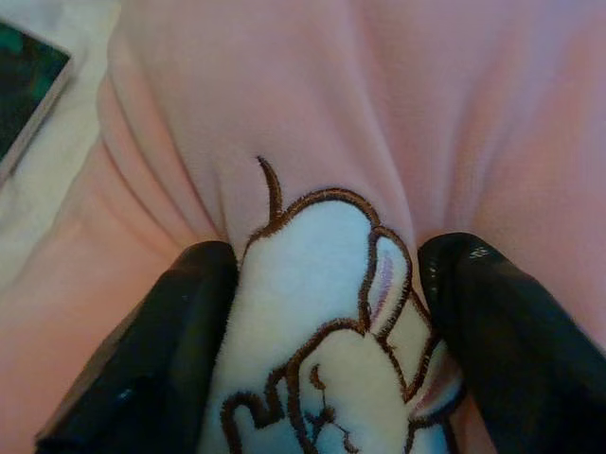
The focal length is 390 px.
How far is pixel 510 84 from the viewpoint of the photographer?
0.294ft

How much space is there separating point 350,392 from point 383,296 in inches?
0.80

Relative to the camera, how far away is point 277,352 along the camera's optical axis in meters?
0.07

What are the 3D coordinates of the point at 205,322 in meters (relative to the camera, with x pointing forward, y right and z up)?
(0.071, -0.019, -0.018)

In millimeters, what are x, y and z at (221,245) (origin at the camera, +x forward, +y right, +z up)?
(89, -20, -4)

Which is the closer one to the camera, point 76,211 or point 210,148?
point 210,148

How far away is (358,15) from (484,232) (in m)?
0.06

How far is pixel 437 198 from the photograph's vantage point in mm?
95

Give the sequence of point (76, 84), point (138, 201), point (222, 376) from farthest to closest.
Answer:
1. point (76, 84)
2. point (138, 201)
3. point (222, 376)

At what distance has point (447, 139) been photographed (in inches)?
3.59

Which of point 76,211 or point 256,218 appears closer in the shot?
point 256,218

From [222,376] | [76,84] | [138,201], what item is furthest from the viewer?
[76,84]

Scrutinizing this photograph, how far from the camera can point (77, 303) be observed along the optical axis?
0.10 metres

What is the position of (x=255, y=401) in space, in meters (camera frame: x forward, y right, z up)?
(0.071, -0.010, -0.033)

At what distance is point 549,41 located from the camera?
90 mm

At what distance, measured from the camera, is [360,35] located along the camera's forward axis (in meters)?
0.09

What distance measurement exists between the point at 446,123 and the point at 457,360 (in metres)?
0.05

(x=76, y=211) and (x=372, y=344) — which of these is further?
(x=76, y=211)

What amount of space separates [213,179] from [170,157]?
0.052 ft

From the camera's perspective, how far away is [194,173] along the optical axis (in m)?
0.09

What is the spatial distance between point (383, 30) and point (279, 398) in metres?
0.08

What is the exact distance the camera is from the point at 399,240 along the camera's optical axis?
8.6cm

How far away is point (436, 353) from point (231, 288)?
0.05m
